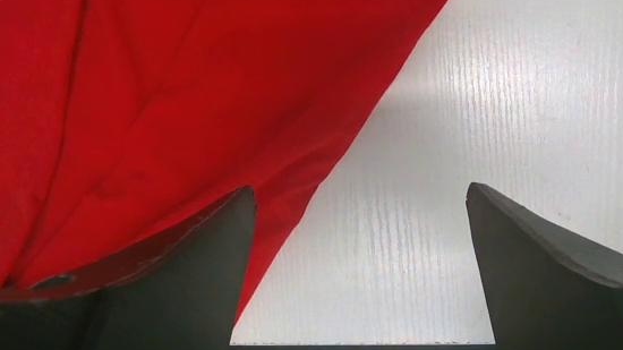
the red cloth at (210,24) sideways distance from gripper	3.5 inches left
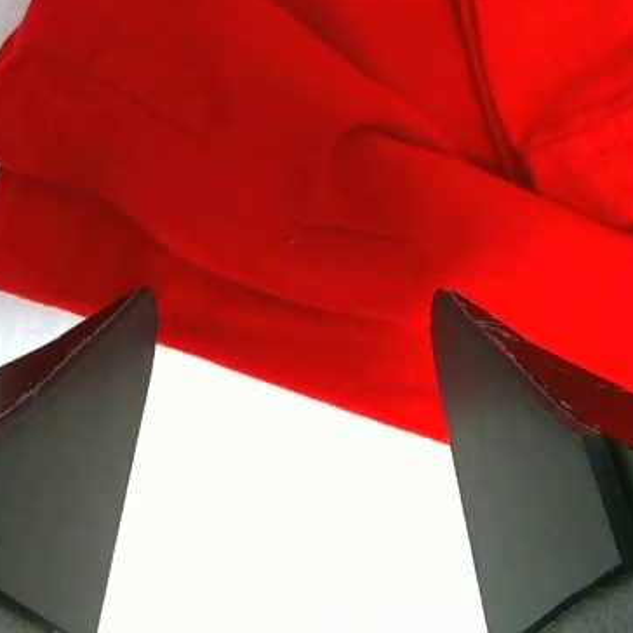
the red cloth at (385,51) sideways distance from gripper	0.8 inches right
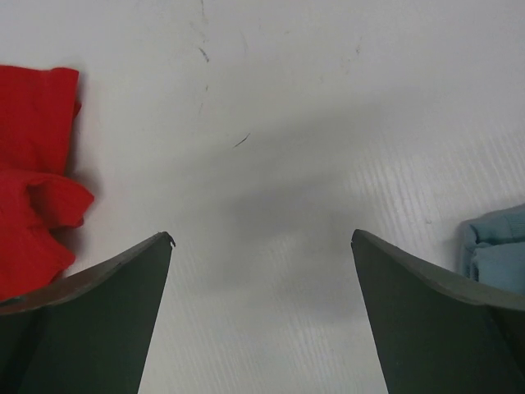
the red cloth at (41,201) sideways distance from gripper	5.9 inches left
